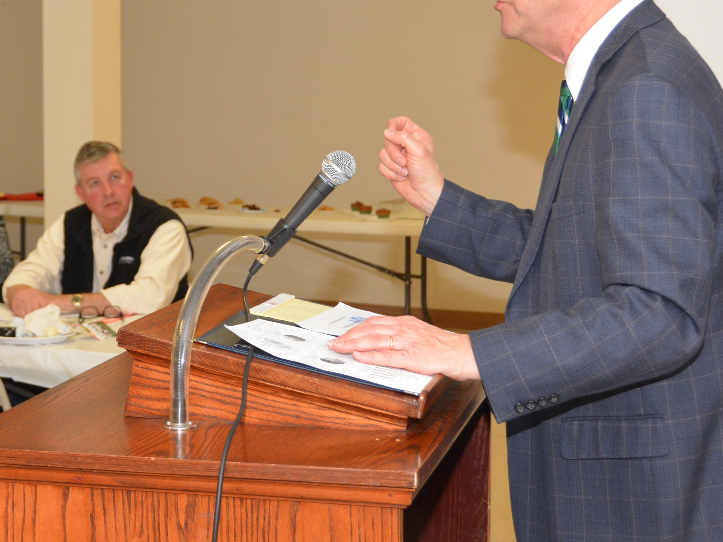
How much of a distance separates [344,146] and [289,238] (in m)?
7.22

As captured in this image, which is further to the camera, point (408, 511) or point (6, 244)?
point (6, 244)

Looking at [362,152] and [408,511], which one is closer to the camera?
[408,511]

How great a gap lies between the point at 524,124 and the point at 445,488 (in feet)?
20.4

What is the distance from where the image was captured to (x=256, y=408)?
1.61 m

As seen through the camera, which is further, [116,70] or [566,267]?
[116,70]

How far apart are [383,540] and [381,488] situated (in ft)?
0.21

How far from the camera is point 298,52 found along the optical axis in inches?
345

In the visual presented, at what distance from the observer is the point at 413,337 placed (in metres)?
1.57

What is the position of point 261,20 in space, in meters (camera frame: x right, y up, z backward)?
(-0.70, 1.76, -8.80)

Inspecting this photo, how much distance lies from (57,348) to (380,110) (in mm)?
5260

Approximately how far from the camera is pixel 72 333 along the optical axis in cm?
381

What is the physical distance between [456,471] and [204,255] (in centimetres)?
666

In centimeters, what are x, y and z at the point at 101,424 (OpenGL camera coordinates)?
(-33, -20, -161)

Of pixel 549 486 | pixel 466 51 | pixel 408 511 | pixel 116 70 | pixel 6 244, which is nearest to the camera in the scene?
pixel 549 486

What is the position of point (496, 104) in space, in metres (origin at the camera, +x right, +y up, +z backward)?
(0.87, 1.08, -8.33)

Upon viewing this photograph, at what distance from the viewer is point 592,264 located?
1704mm

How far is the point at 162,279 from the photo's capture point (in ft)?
14.3

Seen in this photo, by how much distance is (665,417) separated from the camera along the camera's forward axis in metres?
1.74

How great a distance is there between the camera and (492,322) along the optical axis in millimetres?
8243

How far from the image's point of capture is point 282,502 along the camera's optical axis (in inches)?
57.3

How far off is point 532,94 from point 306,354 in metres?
6.85

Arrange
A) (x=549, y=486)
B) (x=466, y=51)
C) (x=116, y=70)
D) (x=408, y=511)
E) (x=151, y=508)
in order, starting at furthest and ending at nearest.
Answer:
(x=466, y=51) → (x=116, y=70) → (x=408, y=511) → (x=549, y=486) → (x=151, y=508)
